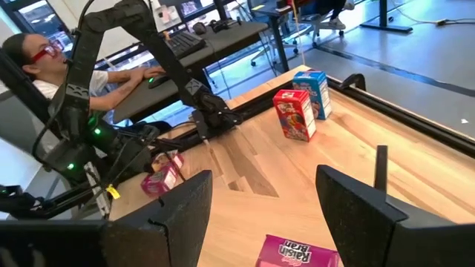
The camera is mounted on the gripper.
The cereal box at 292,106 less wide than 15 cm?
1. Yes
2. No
1. Yes

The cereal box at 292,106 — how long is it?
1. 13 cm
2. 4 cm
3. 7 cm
1. 13 cm

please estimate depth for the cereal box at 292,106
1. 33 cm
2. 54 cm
2. 54 cm

